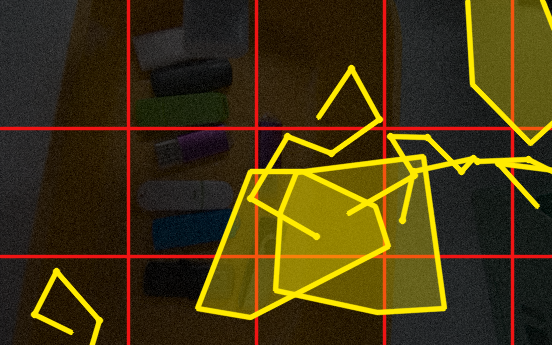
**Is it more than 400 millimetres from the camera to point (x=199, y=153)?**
no

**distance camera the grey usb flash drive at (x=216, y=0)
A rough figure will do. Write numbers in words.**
seventy-seven millimetres

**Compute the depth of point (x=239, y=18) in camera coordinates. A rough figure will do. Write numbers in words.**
seventy-nine millimetres

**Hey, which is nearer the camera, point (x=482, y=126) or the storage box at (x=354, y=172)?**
the storage box at (x=354, y=172)

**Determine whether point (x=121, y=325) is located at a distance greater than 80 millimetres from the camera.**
yes

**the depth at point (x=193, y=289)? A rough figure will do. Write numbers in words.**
one hundred seventy-seven millimetres

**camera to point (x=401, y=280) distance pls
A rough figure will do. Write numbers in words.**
two hundred fifty-six millimetres

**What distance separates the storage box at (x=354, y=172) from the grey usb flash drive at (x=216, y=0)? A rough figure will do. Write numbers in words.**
one hundred thirty-five millimetres

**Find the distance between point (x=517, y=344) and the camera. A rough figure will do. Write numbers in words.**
two hundred eighty millimetres

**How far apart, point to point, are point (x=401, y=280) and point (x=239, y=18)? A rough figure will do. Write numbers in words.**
two hundred thirty-five millimetres

